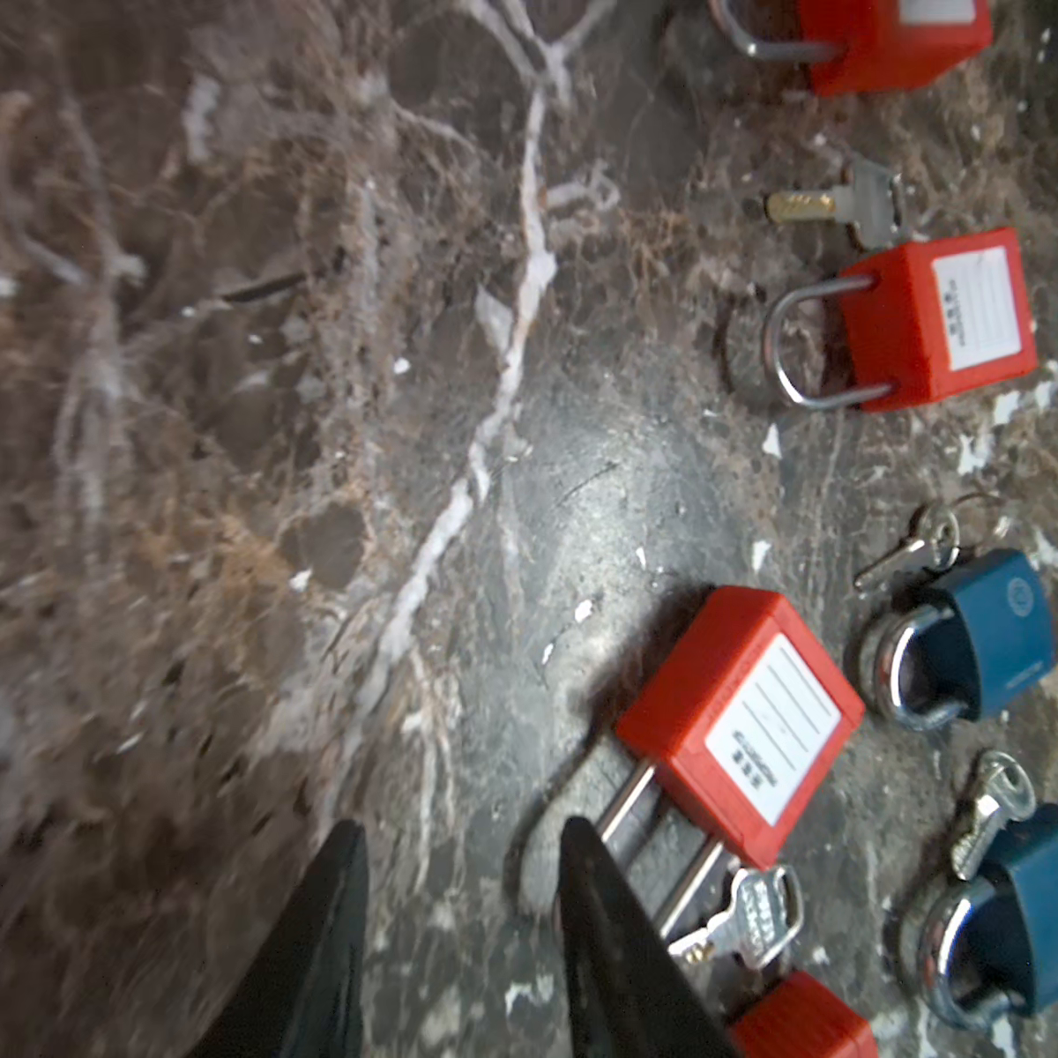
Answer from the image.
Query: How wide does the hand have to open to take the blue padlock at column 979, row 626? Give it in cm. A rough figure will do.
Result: 4 centimetres wide.
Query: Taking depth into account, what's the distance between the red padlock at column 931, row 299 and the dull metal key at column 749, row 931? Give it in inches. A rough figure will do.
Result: 6 inches
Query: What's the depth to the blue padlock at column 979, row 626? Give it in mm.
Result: It's 164 millimetres away.
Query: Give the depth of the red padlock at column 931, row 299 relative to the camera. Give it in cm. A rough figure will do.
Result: Approximately 15 centimetres.
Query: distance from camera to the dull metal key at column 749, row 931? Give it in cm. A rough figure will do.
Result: 15 centimetres or so.
